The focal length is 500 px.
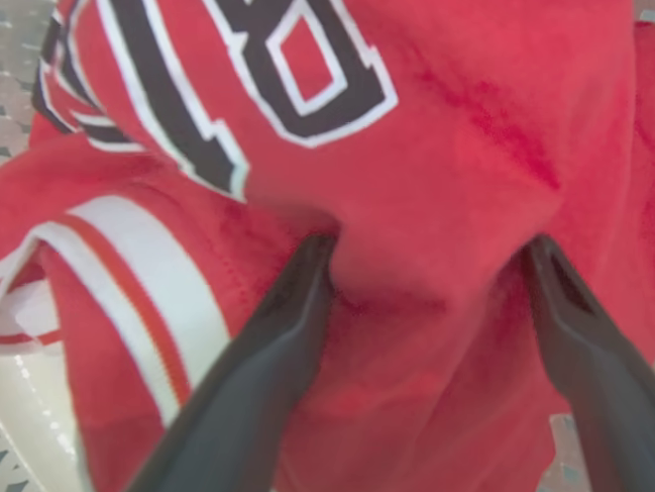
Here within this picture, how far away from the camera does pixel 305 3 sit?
0.325 ft

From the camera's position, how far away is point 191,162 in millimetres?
110

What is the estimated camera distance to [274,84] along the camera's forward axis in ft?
0.342

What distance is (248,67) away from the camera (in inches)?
4.20

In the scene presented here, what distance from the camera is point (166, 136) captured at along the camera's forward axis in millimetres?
111

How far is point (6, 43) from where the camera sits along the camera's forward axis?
0.143 m

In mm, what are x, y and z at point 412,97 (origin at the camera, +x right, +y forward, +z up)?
(16, 94, 29)

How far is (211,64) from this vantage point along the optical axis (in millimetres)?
108

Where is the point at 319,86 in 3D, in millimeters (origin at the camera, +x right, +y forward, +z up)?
(-1, 100, 32)

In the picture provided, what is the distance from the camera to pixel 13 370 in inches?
8.48

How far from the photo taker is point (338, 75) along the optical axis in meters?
0.098

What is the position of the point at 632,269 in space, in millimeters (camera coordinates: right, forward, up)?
(89, 132, -8)
